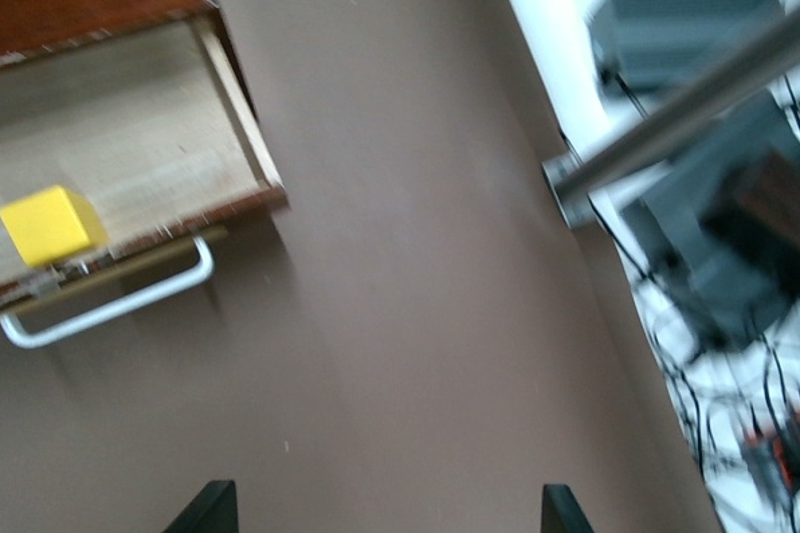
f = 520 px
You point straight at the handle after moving 20.5 cm to the left and 5.2 cm up.
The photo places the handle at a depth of 48.3 cm.
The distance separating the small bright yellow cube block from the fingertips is 38.4 cm.
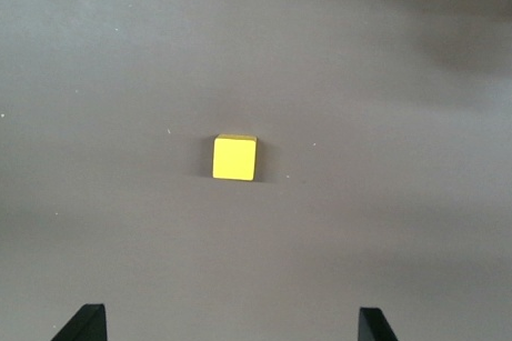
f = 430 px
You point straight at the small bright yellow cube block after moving 2.3 cm to the left and 3.0 cm up.
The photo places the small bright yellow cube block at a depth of 52.1 cm.
